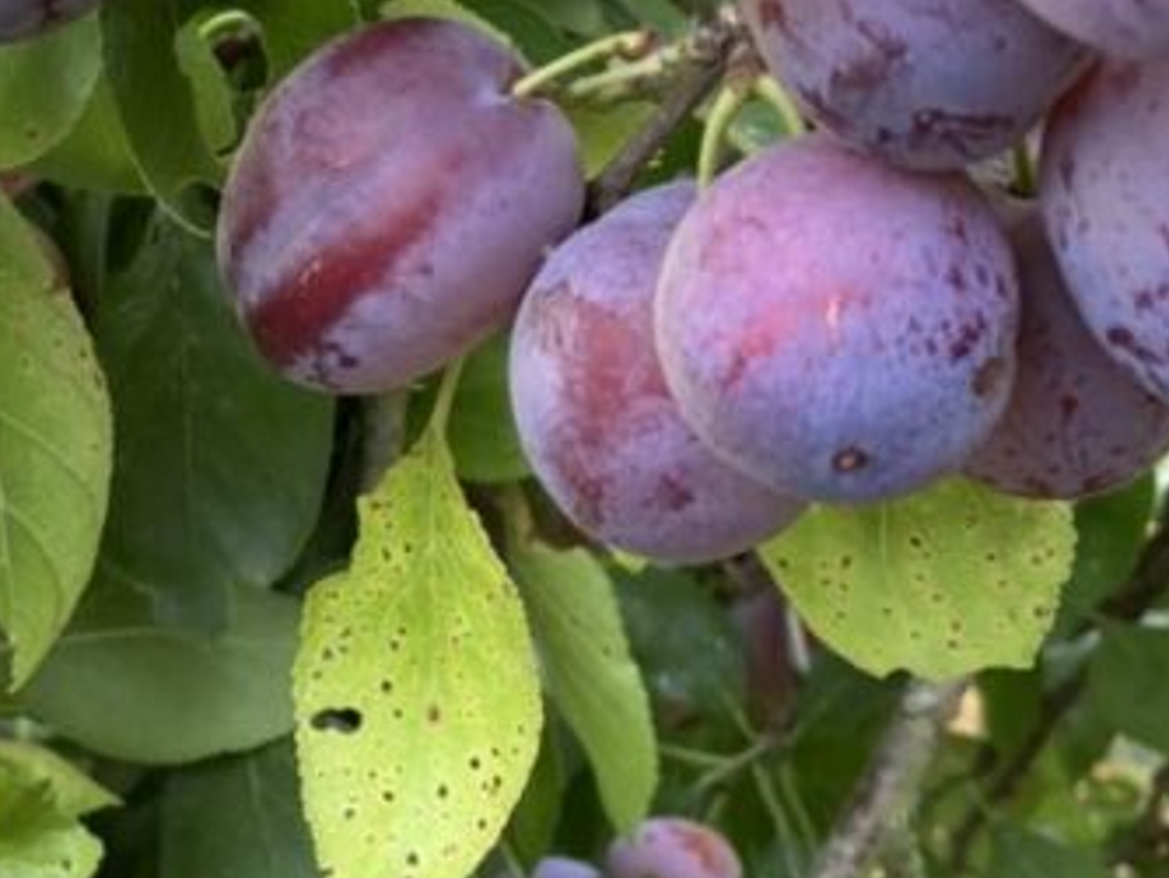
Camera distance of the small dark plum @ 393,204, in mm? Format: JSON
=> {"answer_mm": 498}
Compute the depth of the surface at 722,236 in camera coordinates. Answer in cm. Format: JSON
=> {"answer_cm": 45.1}
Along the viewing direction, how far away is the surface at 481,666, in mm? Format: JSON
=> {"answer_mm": 531}
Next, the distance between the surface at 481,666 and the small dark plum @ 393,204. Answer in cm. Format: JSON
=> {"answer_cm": 6.7}
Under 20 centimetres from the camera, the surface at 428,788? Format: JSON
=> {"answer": false}
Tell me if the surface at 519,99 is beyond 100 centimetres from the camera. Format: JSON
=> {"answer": false}
